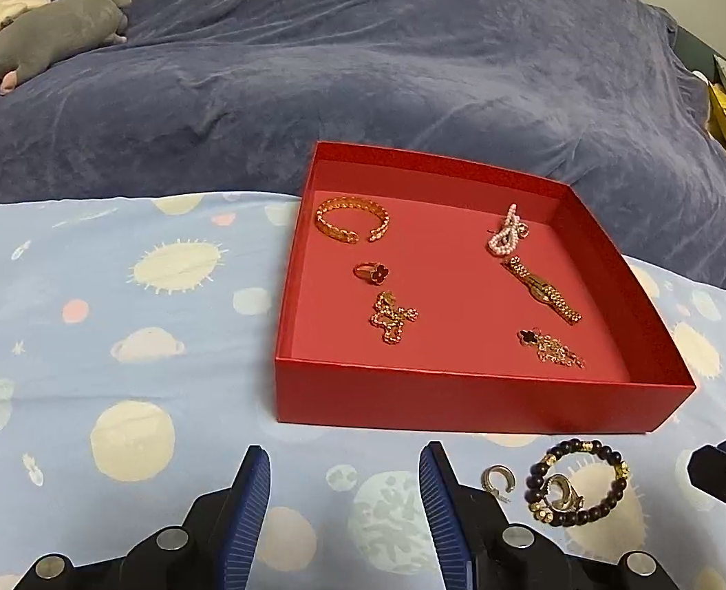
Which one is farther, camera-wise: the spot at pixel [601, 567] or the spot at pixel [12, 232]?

the spot at pixel [12, 232]

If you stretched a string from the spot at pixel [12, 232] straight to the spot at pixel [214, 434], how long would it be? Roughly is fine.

~0.29 m

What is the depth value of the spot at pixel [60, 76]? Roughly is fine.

~0.66 m

